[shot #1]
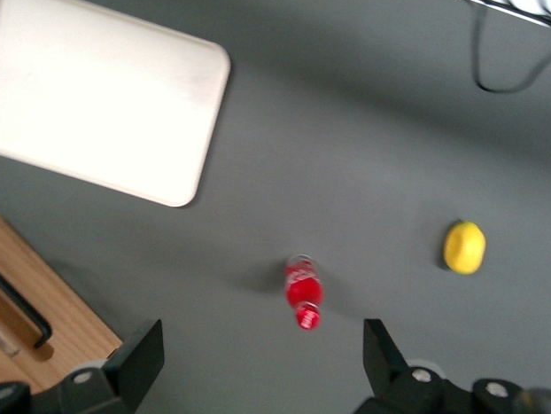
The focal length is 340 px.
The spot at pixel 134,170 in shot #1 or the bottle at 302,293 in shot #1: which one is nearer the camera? The bottle at 302,293 in shot #1 is nearer the lens.
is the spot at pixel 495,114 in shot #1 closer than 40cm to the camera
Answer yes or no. no
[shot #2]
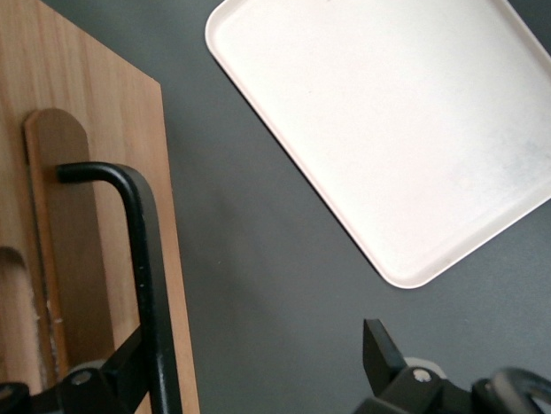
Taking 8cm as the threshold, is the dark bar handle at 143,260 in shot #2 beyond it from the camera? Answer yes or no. yes
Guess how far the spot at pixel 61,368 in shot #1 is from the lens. Depth: 49.0cm.
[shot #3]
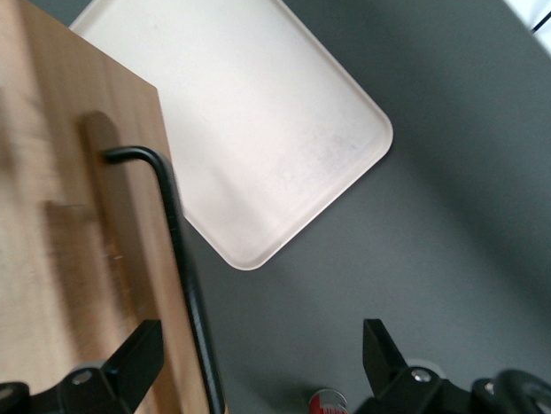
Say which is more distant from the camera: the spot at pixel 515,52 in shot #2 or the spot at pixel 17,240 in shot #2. My answer is the spot at pixel 515,52 in shot #2.
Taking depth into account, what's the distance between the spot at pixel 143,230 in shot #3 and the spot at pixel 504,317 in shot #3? Looks like 45.6cm.
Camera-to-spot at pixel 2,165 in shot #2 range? I'd estimate 12.7cm.
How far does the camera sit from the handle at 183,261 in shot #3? Roughly 18.9cm from the viewpoint.
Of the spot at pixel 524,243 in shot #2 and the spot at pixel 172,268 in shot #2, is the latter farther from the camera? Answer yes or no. no
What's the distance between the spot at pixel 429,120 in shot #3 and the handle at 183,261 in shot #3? Around 35.2cm, point to point.
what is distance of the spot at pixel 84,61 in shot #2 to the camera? It's roughly 18.7cm from the lens.
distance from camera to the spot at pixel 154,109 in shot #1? That's 55.8cm.
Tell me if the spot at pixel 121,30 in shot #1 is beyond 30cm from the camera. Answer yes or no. yes
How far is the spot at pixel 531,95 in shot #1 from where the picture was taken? I'd estimate 54.3cm.
